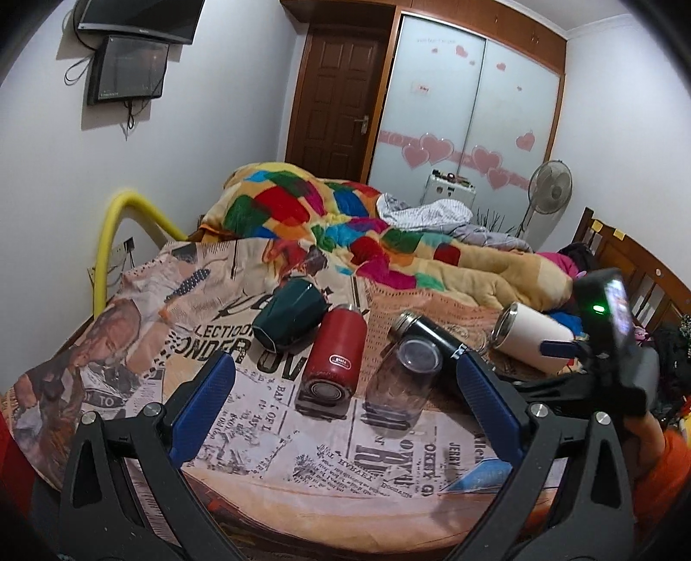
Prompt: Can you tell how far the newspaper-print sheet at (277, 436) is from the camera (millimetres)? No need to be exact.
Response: 231 millimeters

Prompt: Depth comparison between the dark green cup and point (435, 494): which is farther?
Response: the dark green cup

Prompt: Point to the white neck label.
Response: not in view

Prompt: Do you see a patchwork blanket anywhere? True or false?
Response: true

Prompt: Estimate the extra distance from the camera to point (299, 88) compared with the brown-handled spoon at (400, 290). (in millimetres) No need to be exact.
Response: can't see any brown-handled spoon

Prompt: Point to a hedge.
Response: not found

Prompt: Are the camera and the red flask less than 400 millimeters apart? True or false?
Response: true

